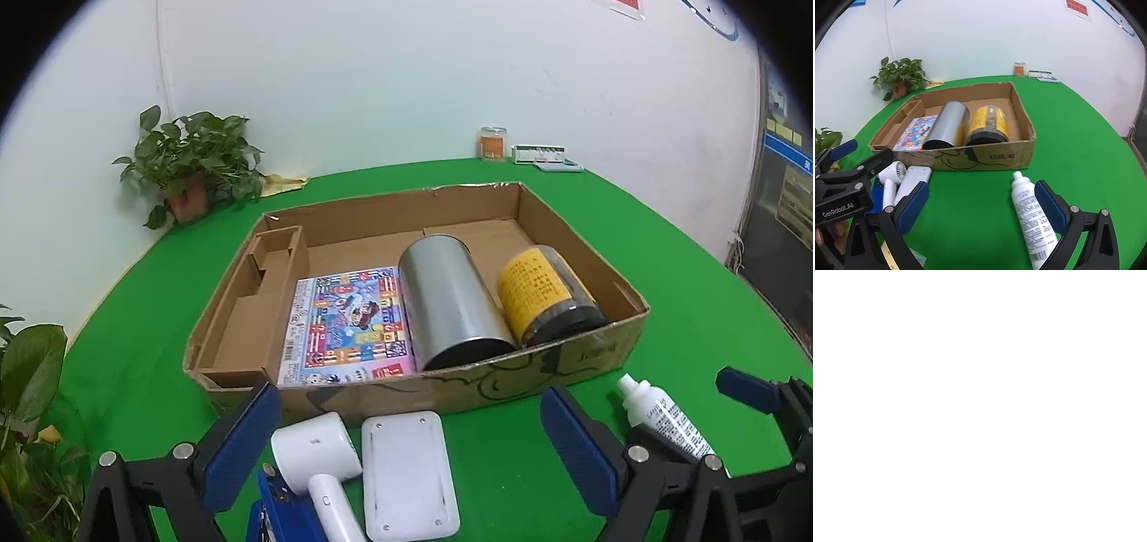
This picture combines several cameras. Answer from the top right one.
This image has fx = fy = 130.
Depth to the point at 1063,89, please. 62.2 centimetres.
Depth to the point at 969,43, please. 73.9 centimetres.
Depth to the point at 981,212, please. 21.0 centimetres.
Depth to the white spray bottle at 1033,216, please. 15.5 centimetres.
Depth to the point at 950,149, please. 23.3 centimetres.
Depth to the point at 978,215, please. 20.5 centimetres.
